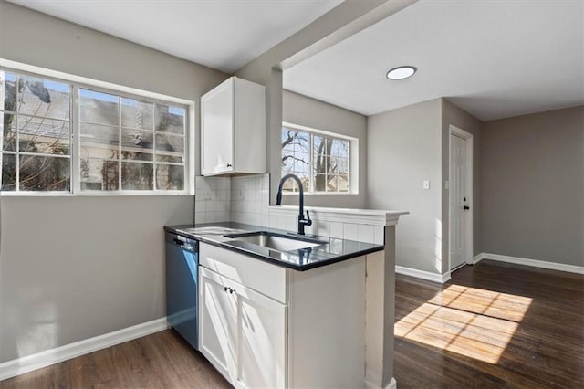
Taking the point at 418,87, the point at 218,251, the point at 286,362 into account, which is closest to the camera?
the point at 286,362

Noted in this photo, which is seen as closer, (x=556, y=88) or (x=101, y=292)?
(x=101, y=292)

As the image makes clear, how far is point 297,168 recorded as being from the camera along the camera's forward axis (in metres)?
3.87

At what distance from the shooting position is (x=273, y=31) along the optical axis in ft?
7.09

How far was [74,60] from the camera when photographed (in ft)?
6.79

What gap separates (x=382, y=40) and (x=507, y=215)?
13.3 feet

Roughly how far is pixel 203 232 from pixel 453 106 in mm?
3732

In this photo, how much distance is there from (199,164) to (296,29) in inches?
56.1

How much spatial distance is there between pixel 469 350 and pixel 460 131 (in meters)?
3.11

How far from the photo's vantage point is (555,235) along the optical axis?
4.33 meters

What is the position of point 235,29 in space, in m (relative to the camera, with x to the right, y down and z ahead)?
(-0.42, -1.23, 2.14)

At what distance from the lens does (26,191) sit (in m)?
1.96

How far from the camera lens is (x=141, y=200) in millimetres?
2377

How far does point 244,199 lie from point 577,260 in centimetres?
487

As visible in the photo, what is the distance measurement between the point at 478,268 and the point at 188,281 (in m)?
4.29

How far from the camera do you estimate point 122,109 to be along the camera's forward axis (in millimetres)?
2381

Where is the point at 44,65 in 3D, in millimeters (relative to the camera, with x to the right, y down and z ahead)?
(-1688, -880, 1962)

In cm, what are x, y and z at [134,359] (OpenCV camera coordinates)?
(-110, 115, 201)

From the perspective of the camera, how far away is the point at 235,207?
287cm

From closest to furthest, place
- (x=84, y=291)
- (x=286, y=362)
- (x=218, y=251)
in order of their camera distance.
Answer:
(x=286, y=362)
(x=218, y=251)
(x=84, y=291)

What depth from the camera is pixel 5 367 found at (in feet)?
5.95

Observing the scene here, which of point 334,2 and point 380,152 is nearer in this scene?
point 334,2

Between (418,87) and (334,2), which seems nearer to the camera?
(334,2)
